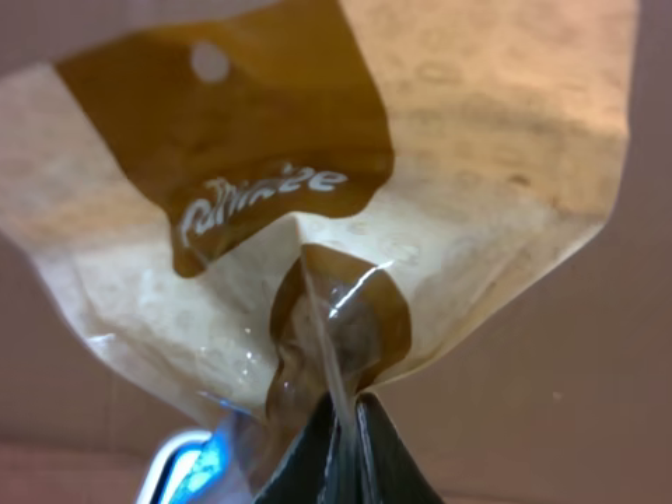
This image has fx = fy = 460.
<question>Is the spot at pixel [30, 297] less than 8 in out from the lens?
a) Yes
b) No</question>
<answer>b</answer>
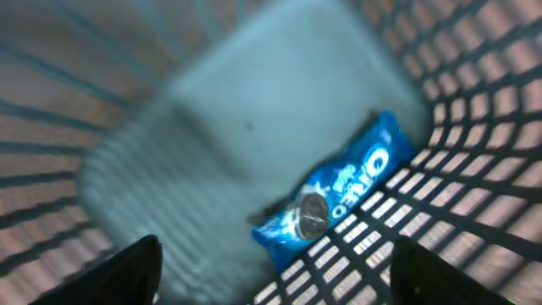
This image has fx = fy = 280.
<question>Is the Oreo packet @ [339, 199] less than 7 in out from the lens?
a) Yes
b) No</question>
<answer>b</answer>
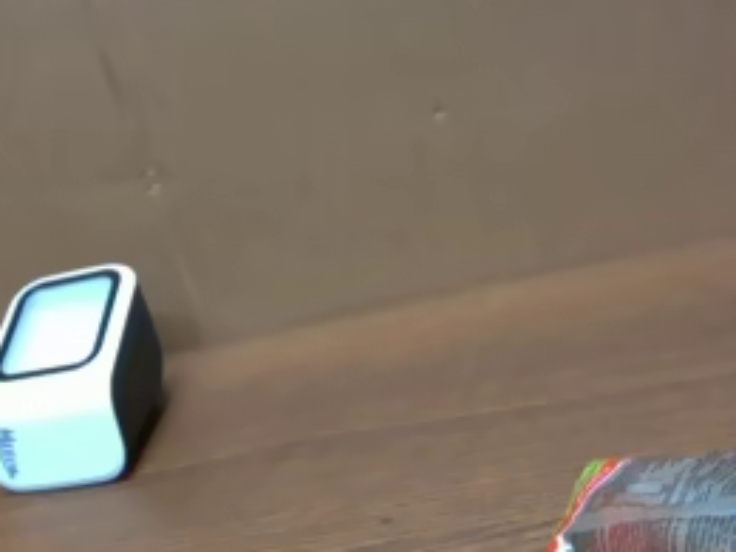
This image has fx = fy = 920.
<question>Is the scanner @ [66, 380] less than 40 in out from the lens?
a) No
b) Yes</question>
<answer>b</answer>
